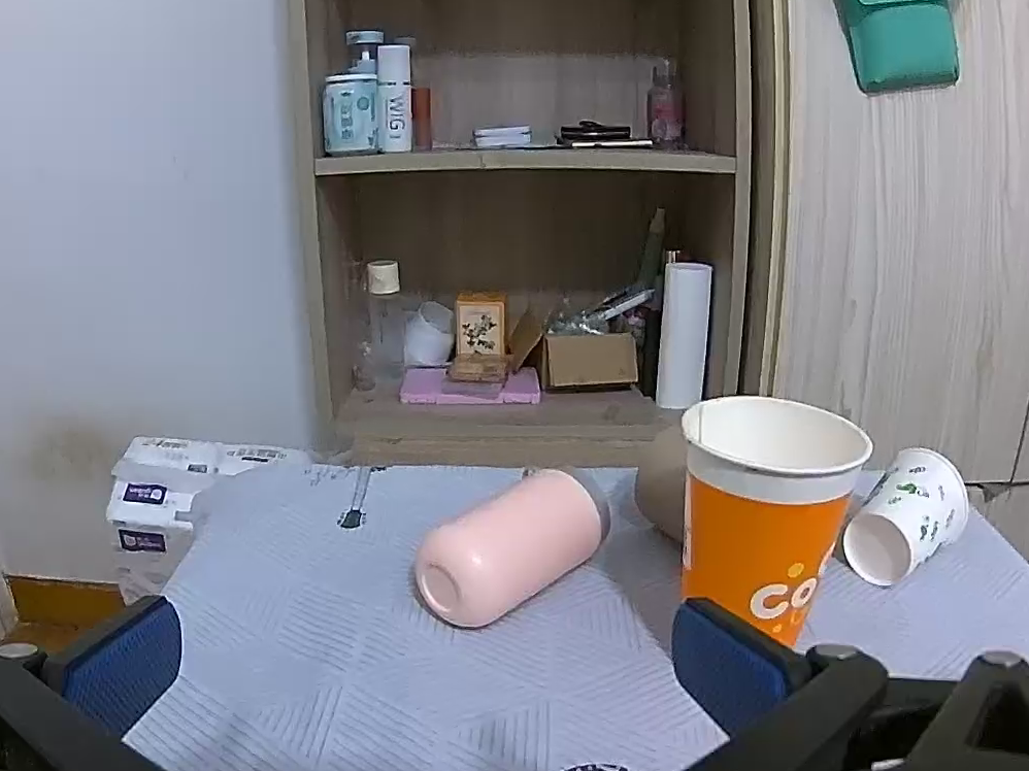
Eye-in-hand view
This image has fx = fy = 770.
(1) In image terms, which way, left or right, should the gripper shift to go from the orange paper cup at (765, 524) over to the pink cup at (507, 546)?
A) right
B) left
Solution: B
(2) In a horizontally flipped copy of this image, which side of the orange paper cup at (765, 524) would the pink cup at (507, 546) be on, left or right?
A) right
B) left
Solution: A
